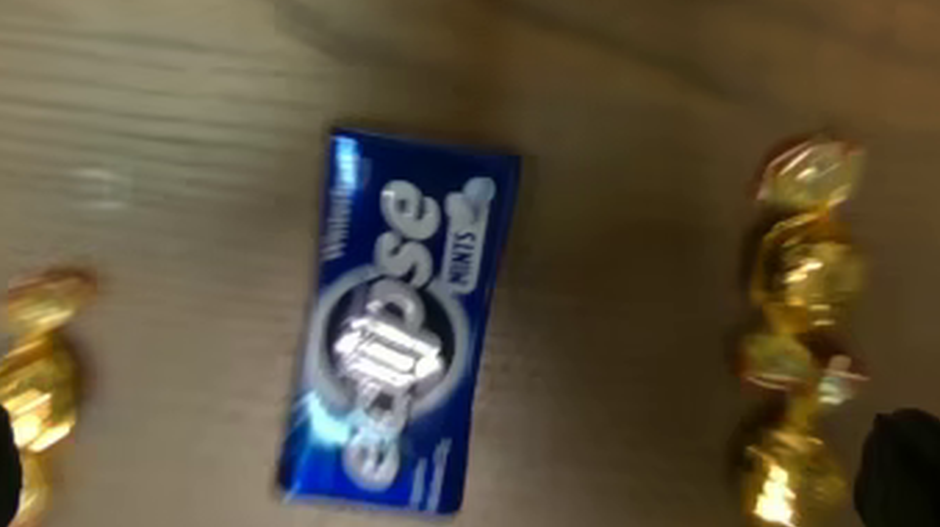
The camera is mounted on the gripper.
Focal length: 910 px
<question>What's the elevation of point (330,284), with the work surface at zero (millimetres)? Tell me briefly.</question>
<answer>Relative to the work surface, the height of point (330,284) is 27 mm.</answer>
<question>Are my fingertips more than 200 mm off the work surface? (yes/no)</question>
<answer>No.</answer>
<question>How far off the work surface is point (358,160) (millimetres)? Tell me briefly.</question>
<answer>Measured up from the work surface, point (358,160) is at 23 mm.</answer>
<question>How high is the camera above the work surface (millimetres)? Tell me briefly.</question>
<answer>The lens's height over the work surface is 200 mm.</answer>
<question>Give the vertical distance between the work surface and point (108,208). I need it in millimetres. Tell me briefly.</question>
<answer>Relative to the work surface, the height of point (108,208) is 0 mm.</answer>
